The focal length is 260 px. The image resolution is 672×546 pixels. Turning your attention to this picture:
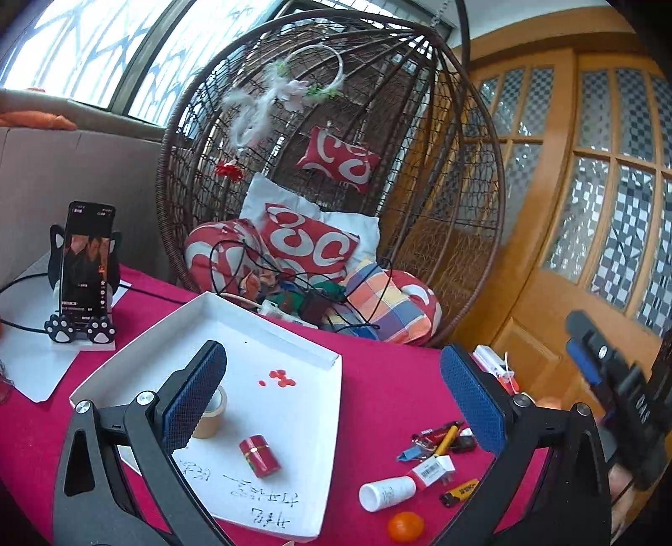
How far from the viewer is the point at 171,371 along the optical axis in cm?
26.4

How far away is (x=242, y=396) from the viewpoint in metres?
0.290

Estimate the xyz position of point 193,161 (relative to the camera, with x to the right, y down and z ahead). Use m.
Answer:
(-0.368, -0.299, 0.566)

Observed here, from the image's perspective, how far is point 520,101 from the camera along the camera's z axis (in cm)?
74.0

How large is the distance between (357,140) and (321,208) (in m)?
0.342

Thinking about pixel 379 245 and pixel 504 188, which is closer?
pixel 504 188

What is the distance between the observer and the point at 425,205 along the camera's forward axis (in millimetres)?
1069

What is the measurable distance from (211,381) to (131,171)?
0.698 meters

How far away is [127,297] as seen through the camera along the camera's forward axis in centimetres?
32.6

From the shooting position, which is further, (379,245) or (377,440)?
(379,245)

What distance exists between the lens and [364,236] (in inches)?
40.95

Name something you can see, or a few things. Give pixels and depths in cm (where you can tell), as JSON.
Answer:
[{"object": "paw stand", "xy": [61, 329]}, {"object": "yellow pen", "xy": [446, 440], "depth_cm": 30.3}, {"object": "small red canister", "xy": [259, 456], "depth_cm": 19.8}, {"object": "lighter", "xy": [460, 492]}, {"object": "white tray", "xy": [328, 370], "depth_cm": 41.0}, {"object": "wicker hanging chair", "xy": [336, 168], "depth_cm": 96.6}]

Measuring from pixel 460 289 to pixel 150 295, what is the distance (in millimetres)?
834

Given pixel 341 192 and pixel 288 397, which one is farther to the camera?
pixel 341 192

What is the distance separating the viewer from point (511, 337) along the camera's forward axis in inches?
26.73

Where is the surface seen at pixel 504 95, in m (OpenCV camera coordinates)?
(0.855, -0.888, 0.836)

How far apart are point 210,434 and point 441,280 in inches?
32.78

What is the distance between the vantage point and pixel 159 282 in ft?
1.332
